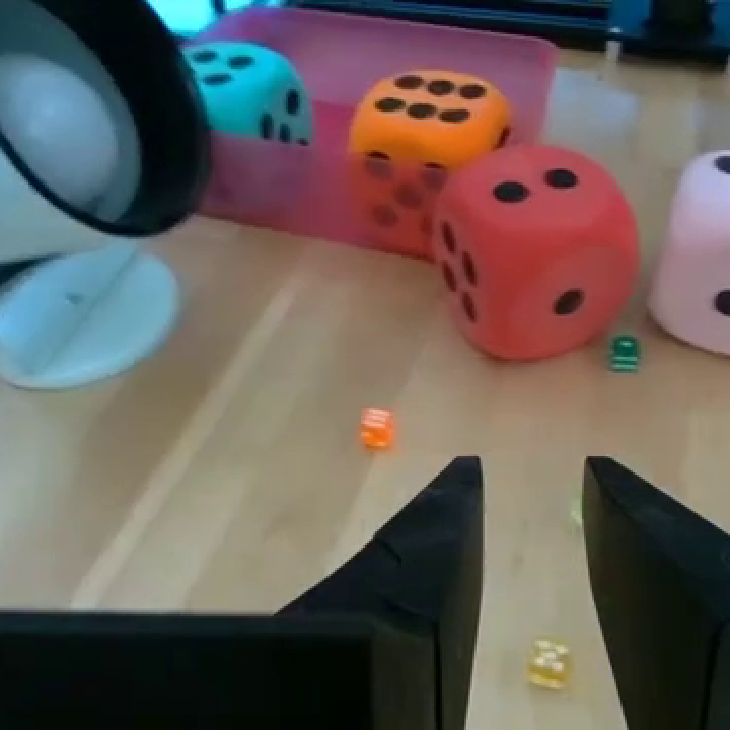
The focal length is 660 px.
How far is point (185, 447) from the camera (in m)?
0.31
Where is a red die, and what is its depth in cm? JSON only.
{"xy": [536, 230], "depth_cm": 31.1}
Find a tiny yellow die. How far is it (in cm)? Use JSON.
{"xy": [550, 655], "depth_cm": 24.8}
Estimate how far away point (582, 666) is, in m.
0.25
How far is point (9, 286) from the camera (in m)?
0.38
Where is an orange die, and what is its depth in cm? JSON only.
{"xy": [432, 114], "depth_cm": 39.4}
